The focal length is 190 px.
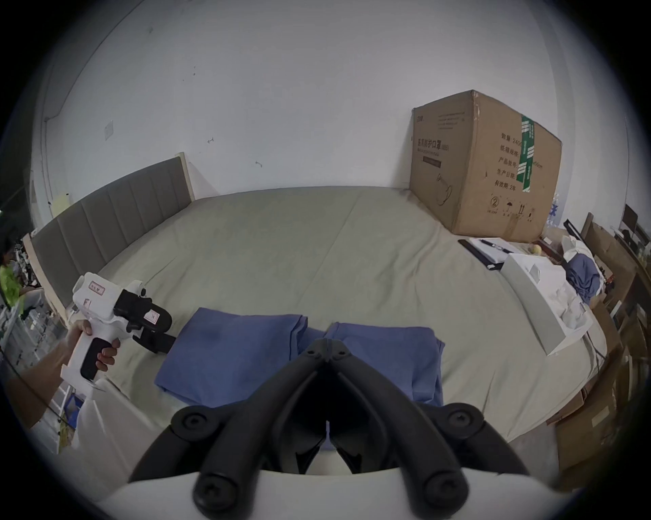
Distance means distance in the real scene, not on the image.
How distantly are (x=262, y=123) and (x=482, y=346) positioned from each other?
1334mm

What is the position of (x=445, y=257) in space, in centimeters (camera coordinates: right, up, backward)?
(32.3, 0.7, -45.4)

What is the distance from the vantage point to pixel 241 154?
102.2cm

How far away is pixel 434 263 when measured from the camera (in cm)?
43.6

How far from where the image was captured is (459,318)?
0.298 m

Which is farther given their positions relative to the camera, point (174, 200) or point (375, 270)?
point (174, 200)

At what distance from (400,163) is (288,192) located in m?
0.675

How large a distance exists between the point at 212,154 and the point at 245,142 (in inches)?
10.35

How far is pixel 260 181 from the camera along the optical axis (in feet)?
3.679

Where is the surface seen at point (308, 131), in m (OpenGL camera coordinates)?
(-0.094, 0.729, -0.936)

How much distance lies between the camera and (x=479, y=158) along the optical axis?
0.414 meters

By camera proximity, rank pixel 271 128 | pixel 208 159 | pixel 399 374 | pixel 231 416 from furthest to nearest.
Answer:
pixel 208 159 → pixel 271 128 → pixel 399 374 → pixel 231 416

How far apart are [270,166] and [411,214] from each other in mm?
865

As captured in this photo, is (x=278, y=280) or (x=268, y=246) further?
(x=268, y=246)

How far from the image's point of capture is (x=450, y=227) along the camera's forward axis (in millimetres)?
592

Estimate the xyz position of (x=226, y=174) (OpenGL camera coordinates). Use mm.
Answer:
(-660, 572, -1100)

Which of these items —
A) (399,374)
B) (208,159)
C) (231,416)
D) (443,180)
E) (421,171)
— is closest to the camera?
(231,416)

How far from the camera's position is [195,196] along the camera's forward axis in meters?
1.189

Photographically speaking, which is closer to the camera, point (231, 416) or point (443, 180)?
point (231, 416)

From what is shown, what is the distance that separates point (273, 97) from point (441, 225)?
109.6 cm

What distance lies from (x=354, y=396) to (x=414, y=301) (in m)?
0.323

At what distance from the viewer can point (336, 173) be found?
41.95 inches

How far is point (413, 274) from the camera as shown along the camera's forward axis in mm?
406
